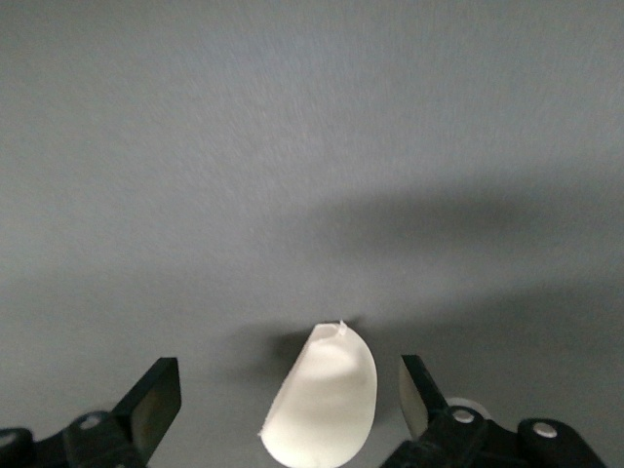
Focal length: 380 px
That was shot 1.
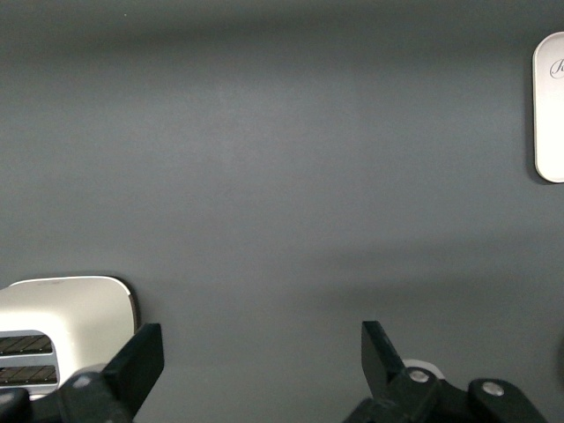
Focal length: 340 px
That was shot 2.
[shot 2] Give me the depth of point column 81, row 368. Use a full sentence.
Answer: Point column 81, row 368 has a depth from the camera of 17.3 in.
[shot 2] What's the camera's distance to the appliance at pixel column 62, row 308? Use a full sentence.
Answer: Looking through the camera, the appliance at pixel column 62, row 308 is about 17.3 in away.
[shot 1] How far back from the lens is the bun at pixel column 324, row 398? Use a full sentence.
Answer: The camera is separated from the bun at pixel column 324, row 398 by 6.6 in.
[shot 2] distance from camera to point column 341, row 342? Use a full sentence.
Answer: The distance from the camera to point column 341, row 342 is 22.6 in.
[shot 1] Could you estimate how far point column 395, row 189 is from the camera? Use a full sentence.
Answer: From where the picture was taken, point column 395, row 189 is about 6.6 in away.
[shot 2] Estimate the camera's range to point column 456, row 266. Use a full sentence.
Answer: Point column 456, row 266 lies at roughly 21.7 in from the camera.
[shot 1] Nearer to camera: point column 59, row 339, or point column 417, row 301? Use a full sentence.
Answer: Of the two, point column 59, row 339 and point column 417, row 301, the one nearest the camera is point column 417, row 301.
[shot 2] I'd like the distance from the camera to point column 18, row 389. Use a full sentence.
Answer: Relative to the camera, point column 18, row 389 sits at a depth of 3.9 in.
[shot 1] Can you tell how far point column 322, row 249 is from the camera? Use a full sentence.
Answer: The camera is separated from point column 322, row 249 by 7.0 in.
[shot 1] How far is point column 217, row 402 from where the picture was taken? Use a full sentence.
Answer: Point column 217, row 402 lies at roughly 7.9 in from the camera.
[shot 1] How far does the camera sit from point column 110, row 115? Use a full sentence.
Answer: From where the picture was taken, point column 110, row 115 is about 7.2 in away.
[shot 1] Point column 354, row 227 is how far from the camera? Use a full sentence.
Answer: The range from the camera to point column 354, row 227 is 6.8 in.
